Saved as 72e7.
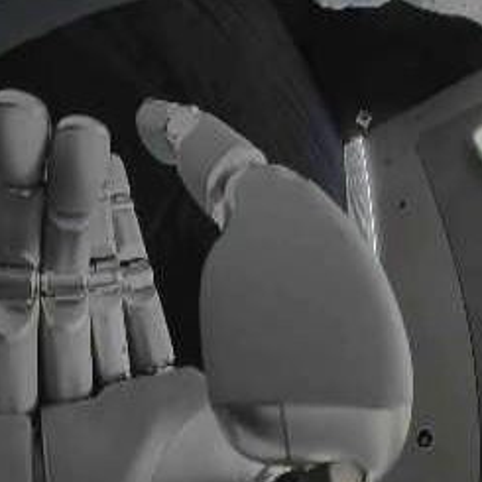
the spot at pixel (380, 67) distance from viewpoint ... 2.6 m
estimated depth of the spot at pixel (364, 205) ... 2.8 m
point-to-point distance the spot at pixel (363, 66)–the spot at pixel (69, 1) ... 3.1 m
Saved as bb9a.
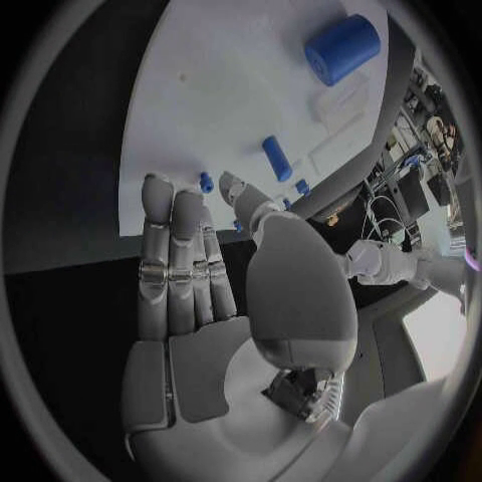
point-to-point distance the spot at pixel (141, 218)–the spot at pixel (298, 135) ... 0.2 m
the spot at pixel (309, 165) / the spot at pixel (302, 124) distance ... 0.1 m
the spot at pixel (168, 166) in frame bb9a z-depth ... 0.1 m
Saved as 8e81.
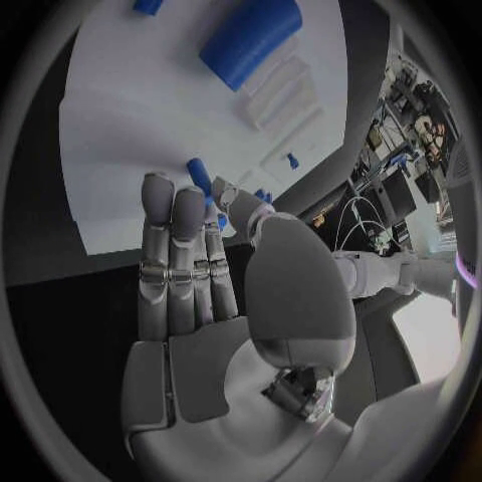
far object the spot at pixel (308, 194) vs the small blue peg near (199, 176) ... the spot at pixel (308, 194)
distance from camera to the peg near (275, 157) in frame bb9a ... 0.1 m
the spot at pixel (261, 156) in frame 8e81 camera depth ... 0.2 m
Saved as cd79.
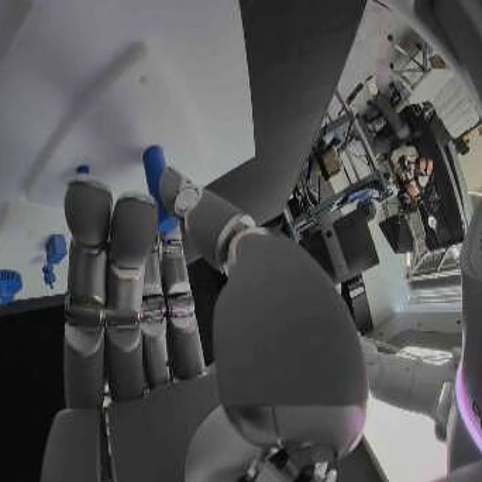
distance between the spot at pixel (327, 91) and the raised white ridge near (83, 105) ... 0.2 m
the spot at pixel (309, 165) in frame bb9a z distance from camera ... 0.2 m
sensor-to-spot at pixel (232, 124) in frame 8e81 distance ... 0.1 m
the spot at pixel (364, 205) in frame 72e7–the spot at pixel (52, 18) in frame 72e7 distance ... 3.0 m
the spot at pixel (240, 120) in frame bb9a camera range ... 0.1 m
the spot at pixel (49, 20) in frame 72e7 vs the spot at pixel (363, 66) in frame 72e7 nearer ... the spot at pixel (49, 20) in frame 72e7
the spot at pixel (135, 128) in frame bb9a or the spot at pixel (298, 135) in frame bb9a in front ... the spot at pixel (135, 128) in frame bb9a
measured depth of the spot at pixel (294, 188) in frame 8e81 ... 0.4 m
